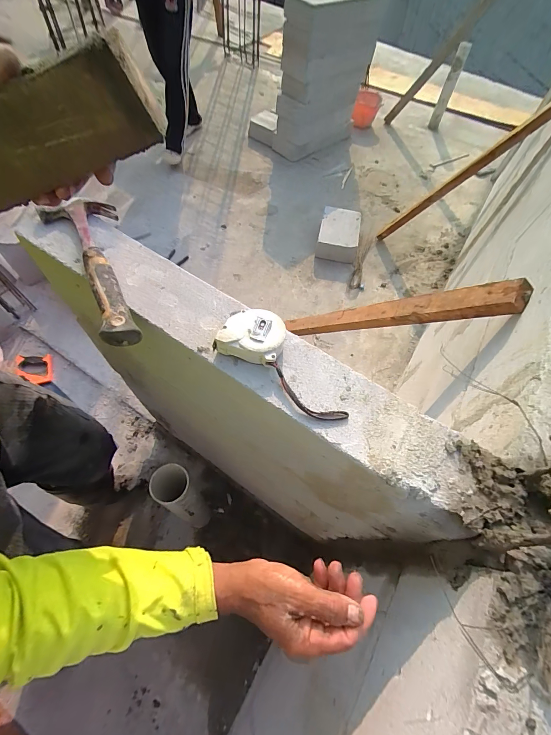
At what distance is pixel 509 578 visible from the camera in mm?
290

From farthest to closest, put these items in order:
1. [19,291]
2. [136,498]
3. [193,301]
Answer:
[19,291], [136,498], [193,301]

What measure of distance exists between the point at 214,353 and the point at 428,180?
2619 mm

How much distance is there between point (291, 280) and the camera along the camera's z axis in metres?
1.681

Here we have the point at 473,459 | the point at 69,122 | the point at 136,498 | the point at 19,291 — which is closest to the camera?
the point at 69,122

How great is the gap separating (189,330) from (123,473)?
0.858 m

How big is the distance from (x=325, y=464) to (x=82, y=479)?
0.569 meters

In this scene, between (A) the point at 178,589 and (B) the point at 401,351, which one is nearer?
(A) the point at 178,589

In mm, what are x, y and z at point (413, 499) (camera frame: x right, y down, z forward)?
(146, 139, 340)

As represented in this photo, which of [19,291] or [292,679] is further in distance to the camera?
[19,291]

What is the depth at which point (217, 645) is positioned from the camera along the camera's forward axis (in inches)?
35.62

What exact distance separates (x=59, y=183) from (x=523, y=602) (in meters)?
0.537

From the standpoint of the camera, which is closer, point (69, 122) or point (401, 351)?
point (69, 122)

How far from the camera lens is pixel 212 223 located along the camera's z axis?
6.173ft

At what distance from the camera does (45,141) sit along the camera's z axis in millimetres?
239

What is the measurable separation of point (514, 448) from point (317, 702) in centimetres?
46.8

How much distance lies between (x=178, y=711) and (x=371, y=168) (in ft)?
9.920

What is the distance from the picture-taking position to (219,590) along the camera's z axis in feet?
1.014

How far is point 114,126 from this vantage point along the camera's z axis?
0.235 meters

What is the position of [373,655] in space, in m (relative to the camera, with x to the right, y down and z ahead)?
(0.126, 0.370, 0.413)

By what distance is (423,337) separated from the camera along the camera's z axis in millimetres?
1362

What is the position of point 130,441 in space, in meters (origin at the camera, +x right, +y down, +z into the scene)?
(-0.534, 0.273, 1.184)

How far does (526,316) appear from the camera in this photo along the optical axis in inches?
21.54
